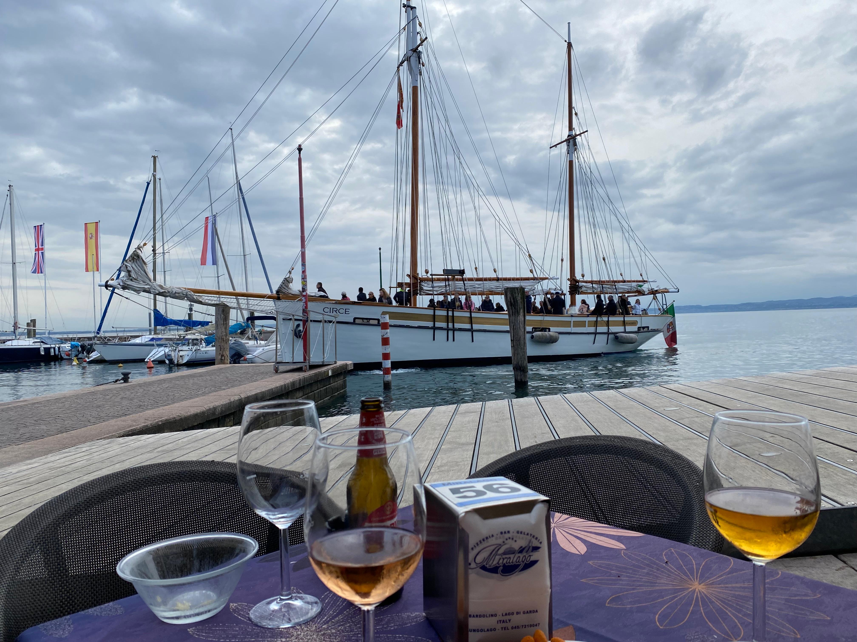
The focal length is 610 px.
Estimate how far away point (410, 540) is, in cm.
53.6
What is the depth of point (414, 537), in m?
0.536
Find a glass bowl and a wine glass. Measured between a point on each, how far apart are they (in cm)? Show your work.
Glass bowl: at (188, 573), depth ≈ 59.6 cm
Wine glass: at (278, 490), depth ≈ 57.6 cm
Gap in the image plane ≈ 12.9 cm
Depth gap = 59.6 - 57.6 = 2.0 cm
Distance = √(gap in the image plane² + depth gap²) = √(12.9² + 2.0²) = 13.1 cm
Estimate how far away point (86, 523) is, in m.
0.642
